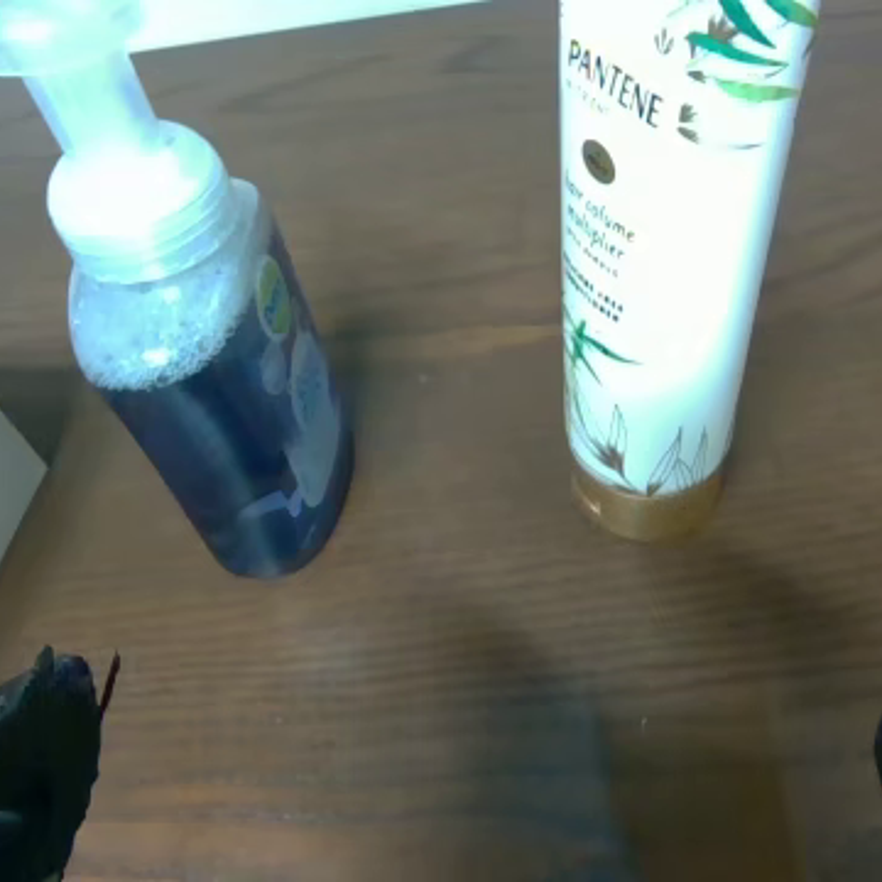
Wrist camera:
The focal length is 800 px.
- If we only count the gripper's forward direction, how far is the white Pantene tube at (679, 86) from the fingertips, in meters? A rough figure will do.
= 0.08
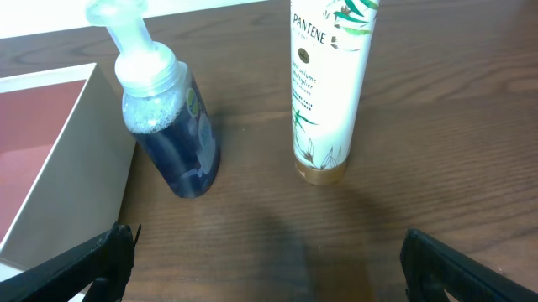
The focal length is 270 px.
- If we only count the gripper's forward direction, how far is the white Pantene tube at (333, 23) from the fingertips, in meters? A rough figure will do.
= 0.08
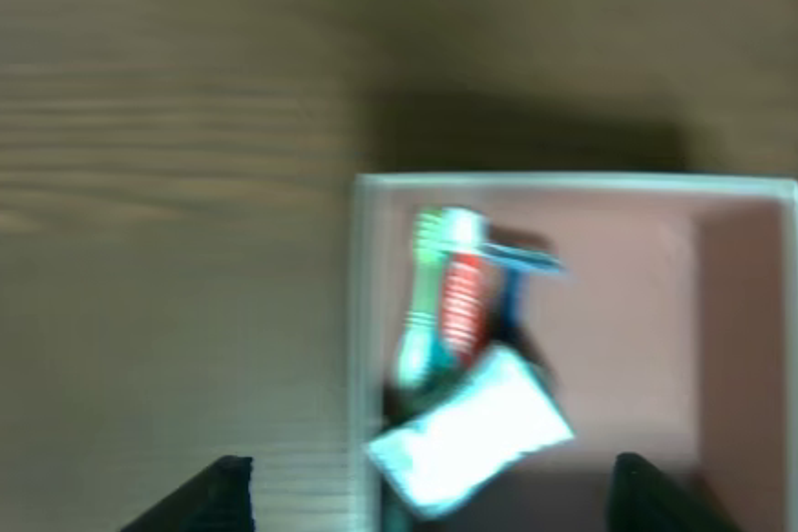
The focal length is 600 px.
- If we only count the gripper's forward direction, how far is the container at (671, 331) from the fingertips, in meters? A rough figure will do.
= 0.22
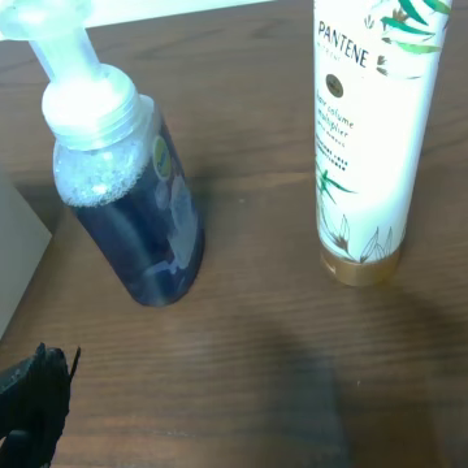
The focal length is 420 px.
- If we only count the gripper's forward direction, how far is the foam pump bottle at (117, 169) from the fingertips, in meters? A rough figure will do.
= 0.11
